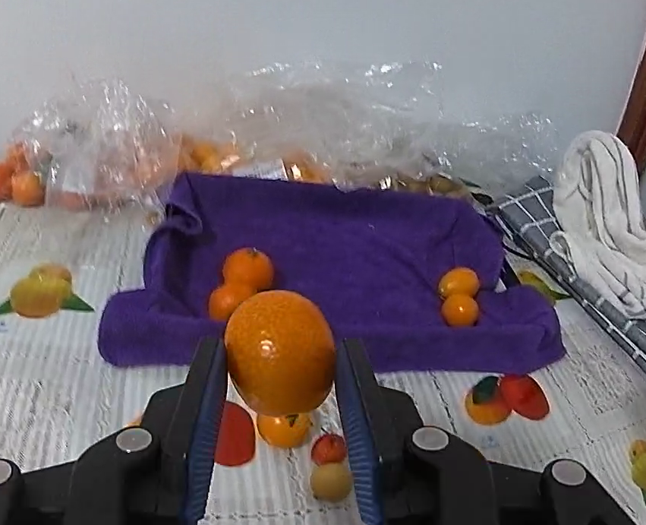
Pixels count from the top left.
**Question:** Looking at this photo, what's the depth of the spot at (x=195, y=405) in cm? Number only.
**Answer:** 8.4

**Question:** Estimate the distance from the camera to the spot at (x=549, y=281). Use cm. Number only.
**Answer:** 50.4

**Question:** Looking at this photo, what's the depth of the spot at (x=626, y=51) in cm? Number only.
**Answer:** 60.3

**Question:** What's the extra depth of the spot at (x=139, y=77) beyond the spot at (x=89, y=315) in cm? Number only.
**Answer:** 16.1

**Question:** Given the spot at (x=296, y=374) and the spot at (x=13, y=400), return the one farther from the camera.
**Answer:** spot at (x=13, y=400)

